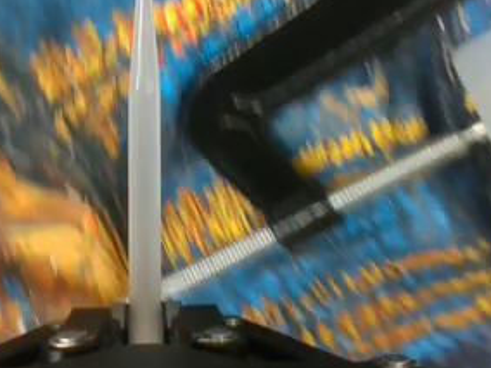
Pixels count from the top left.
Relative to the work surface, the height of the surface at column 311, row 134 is 0 cm.
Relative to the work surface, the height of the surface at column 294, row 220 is 2 cm.
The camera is 34 cm above the work surface.
